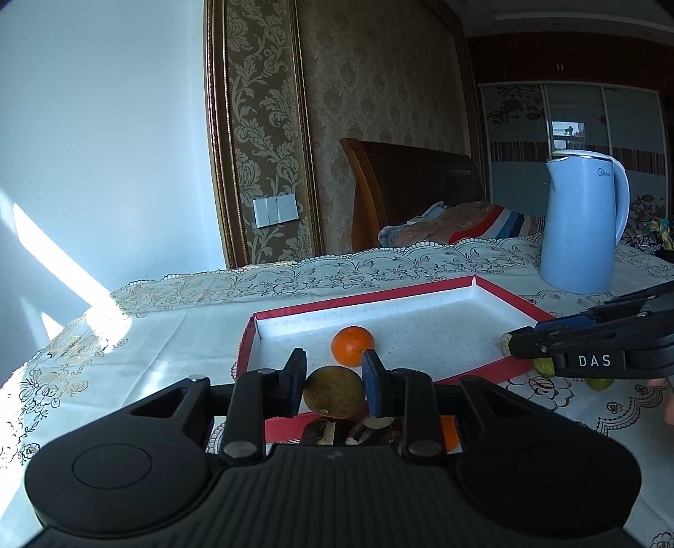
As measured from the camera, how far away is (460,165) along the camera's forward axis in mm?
2260

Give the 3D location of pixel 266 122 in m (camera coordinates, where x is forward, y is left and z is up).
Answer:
(0.933, 0.223, 0.519)

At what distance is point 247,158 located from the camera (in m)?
0.906

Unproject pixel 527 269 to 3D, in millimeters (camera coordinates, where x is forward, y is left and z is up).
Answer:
(529, -375, 21)

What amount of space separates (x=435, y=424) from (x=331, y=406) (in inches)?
2.79

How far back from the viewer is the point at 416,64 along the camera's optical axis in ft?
5.750

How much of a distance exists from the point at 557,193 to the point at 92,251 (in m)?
1.053

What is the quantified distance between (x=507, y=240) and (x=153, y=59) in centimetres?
112.0

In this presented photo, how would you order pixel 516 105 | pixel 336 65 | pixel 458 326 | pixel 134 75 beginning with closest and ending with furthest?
1. pixel 458 326
2. pixel 134 75
3. pixel 336 65
4. pixel 516 105

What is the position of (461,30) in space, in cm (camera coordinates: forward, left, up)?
(239.2, -138.7, 269.4)

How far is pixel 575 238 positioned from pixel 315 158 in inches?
39.72

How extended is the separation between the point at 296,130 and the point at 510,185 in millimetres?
3170

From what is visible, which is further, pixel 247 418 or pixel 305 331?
pixel 305 331

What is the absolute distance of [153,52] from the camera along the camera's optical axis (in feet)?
2.096

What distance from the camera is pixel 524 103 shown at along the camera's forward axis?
2.718 meters

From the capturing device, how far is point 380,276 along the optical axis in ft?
1.858

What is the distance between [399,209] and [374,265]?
888 mm

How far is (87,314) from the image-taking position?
0.502 m

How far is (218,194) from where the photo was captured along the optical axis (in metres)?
0.841

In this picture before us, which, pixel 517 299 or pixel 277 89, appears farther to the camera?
pixel 277 89

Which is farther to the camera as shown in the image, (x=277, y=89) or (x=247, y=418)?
(x=277, y=89)

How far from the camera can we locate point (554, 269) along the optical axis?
43.9 centimetres

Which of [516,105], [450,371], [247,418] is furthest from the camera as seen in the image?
[516,105]
